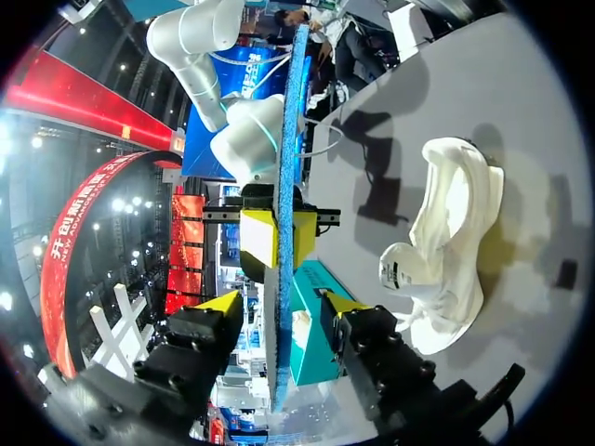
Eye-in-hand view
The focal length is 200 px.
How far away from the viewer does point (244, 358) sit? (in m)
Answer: 4.524 metres
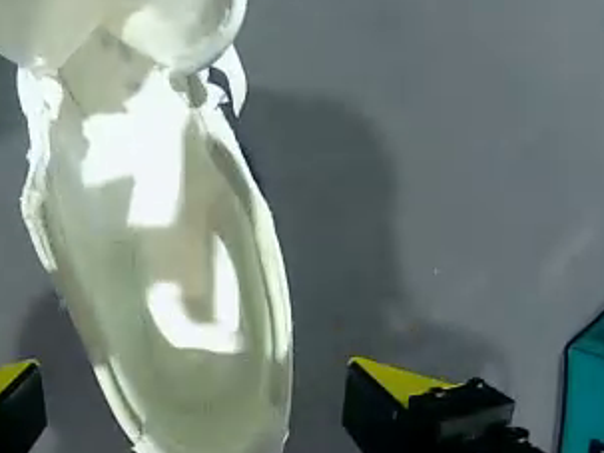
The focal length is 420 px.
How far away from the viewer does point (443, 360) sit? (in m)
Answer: 0.268 metres
